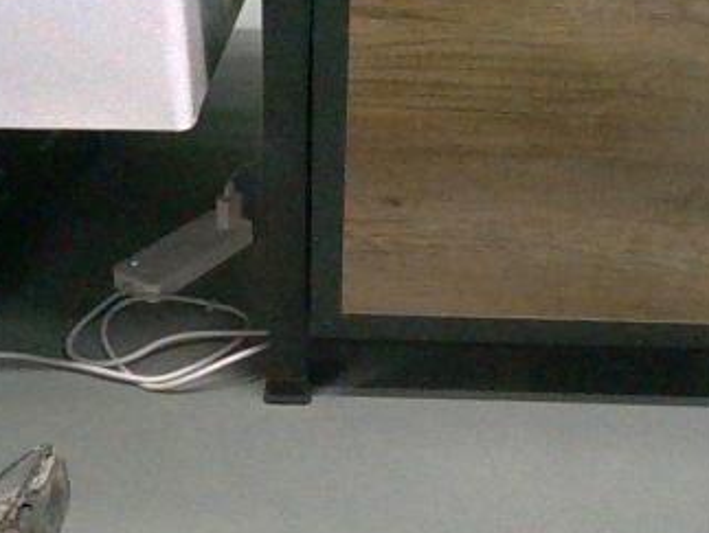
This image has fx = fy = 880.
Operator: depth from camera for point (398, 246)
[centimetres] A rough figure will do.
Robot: 84 centimeters
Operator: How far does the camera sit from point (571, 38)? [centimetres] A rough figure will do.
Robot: 74 centimeters
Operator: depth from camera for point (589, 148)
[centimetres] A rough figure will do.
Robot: 79 centimeters
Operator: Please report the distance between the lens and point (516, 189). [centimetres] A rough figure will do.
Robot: 81 centimeters
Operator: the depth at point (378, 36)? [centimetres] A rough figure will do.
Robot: 74 centimeters
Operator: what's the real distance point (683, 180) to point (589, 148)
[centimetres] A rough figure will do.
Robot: 10 centimeters
